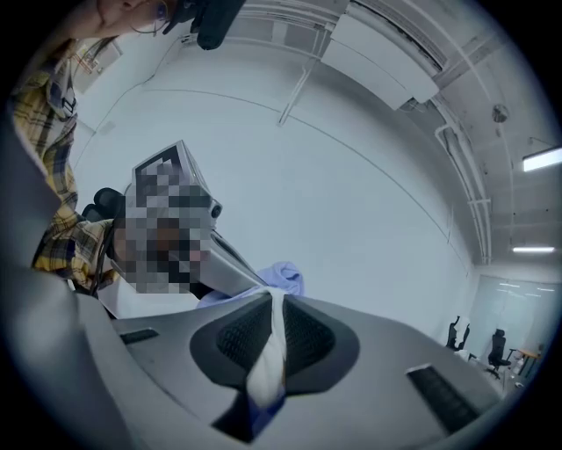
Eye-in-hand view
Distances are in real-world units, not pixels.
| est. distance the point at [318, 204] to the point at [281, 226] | 26 centimeters. |
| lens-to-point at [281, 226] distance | 74 centimeters. |
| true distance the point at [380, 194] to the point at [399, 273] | 72 centimeters. |
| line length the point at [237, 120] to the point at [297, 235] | 83 centimeters. |
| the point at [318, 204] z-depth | 78 centimeters. |
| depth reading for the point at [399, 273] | 90 centimeters. |
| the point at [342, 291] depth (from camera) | 80 centimeters. |
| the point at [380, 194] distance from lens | 87 centimeters. |
